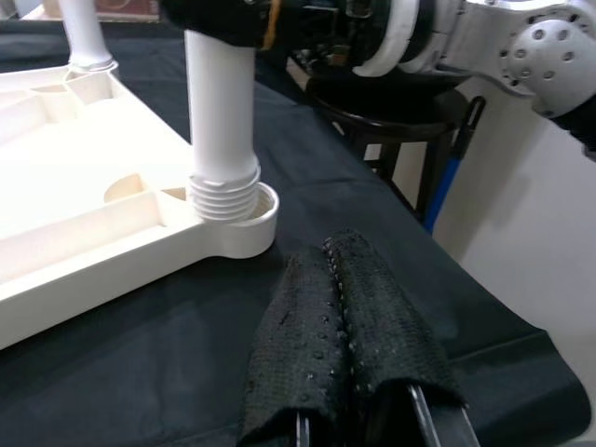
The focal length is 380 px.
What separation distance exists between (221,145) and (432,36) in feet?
0.472

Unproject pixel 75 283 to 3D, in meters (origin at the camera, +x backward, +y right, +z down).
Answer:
(-0.233, -0.139, 0.037)

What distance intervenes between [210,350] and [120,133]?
0.936 feet

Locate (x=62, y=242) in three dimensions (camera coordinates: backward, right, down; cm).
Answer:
(-26.3, -16.7, 1.3)

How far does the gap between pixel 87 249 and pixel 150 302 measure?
0.215 feet

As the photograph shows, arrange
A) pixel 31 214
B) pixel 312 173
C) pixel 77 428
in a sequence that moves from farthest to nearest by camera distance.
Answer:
pixel 312 173 > pixel 31 214 > pixel 77 428

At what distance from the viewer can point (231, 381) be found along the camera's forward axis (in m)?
0.218

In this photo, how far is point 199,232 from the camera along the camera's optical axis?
10.71 inches

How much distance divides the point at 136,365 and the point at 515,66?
0.956ft

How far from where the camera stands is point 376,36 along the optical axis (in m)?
0.206

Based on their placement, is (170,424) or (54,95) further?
(54,95)

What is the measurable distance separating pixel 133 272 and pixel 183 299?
0.125ft

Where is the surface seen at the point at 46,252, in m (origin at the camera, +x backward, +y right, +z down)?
(-0.257, -0.175, 0.020)

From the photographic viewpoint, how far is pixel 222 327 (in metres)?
0.245

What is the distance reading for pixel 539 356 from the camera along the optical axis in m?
0.242

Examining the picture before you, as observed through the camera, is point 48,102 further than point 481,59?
Yes

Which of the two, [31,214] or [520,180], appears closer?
[31,214]

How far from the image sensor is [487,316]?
265 millimetres

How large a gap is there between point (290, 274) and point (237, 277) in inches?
7.88

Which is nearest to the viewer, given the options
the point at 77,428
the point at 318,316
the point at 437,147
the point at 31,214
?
the point at 318,316

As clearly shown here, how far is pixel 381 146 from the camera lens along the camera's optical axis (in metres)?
0.936

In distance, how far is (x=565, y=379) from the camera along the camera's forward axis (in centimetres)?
23.3

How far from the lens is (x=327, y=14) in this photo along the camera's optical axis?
0.633 feet
